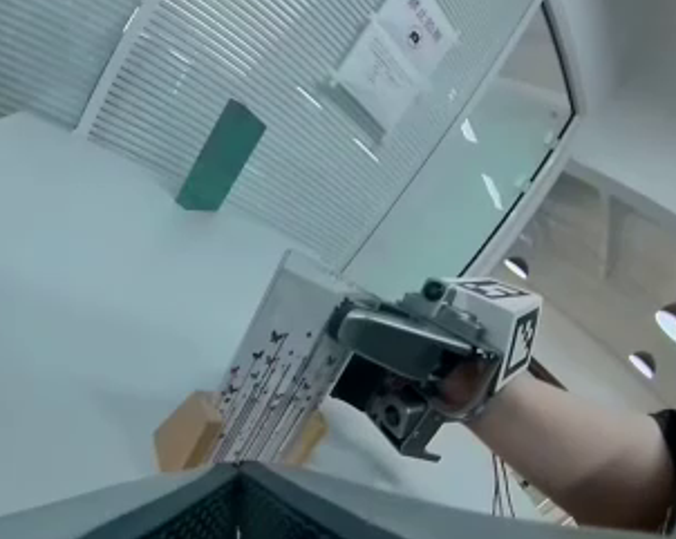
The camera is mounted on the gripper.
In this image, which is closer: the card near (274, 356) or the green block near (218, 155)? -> the card
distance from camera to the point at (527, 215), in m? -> 2.039 m
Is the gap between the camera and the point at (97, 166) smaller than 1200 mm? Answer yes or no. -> yes
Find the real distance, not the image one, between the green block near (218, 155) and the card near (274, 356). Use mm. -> 617 mm
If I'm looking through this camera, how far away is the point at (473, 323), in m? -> 0.263 m
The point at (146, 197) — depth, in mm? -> 578 mm
